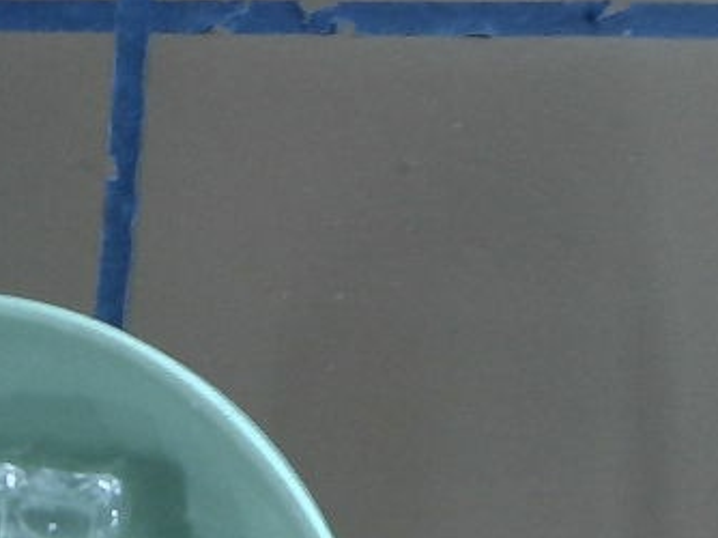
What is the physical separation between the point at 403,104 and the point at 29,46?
0.111 metres

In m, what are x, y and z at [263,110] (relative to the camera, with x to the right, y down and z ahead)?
(-0.027, -0.045, 0.278)

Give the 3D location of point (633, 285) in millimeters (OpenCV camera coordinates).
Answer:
(73, 4, 272)

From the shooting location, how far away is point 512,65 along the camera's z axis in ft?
0.904

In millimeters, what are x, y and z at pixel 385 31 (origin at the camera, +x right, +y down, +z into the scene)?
(8, -67, 277)

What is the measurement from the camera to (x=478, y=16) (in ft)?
0.907

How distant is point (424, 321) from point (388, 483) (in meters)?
0.044

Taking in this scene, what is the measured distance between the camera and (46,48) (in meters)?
0.281

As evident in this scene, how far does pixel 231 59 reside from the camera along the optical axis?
0.279 m

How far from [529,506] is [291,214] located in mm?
100

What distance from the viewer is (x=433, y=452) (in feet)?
0.893

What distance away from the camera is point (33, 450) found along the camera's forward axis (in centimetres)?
19.7

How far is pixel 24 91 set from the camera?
28.1cm

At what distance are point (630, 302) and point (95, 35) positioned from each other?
0.167 metres

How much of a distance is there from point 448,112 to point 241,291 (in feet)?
0.249

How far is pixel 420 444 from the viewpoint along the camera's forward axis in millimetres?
272

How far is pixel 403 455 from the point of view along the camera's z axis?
0.894 feet

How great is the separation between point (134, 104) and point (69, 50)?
26mm
